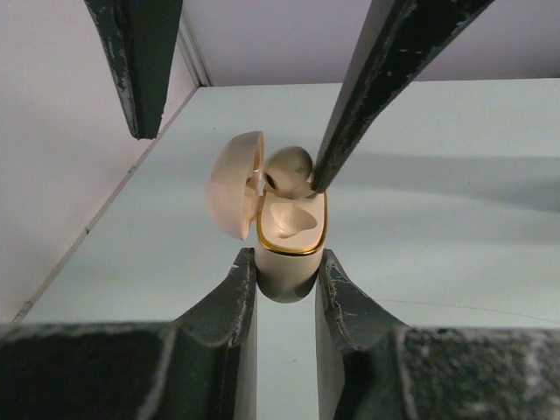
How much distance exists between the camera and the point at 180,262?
49.5 cm

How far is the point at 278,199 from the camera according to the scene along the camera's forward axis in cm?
12.8

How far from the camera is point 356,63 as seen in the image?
0.104m

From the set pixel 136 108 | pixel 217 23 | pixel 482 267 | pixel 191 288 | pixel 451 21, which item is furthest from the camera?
pixel 217 23

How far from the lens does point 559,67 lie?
61.6 cm

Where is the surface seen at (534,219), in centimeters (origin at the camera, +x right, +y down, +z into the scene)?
(29.4, 1.1, 42.0)

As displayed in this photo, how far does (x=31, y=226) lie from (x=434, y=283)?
518mm

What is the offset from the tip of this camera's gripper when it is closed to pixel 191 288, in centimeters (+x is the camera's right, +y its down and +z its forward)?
(-11.3, 7.6, 31.4)

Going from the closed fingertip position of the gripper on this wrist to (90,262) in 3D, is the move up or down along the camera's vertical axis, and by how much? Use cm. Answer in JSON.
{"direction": "down", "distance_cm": 5.4}

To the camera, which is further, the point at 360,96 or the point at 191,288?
the point at 191,288

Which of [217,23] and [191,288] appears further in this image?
[217,23]

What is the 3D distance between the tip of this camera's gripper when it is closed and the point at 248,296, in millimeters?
50

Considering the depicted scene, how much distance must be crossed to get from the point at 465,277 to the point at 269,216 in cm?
34.3

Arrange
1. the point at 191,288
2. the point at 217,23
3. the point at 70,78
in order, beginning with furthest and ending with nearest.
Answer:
the point at 217,23, the point at 70,78, the point at 191,288

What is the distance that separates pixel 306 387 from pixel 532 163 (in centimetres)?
54.0

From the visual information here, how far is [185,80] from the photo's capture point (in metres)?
0.803

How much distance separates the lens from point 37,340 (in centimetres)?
3.6

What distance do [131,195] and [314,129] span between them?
31.4cm

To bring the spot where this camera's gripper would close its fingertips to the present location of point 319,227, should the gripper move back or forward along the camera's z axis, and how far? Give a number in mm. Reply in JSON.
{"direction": "back", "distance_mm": 27}

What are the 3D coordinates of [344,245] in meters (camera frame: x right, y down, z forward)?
(0.078, 0.043, 0.454)

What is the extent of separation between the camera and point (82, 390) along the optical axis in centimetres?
3.3

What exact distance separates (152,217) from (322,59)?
1.455 feet

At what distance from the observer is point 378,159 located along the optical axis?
540 mm

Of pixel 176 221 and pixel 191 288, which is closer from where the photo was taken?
pixel 191 288

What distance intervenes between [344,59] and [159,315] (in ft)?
1.853

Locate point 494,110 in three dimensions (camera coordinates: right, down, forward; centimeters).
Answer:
(32.8, -15.2, 55.7)

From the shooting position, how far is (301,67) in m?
0.761
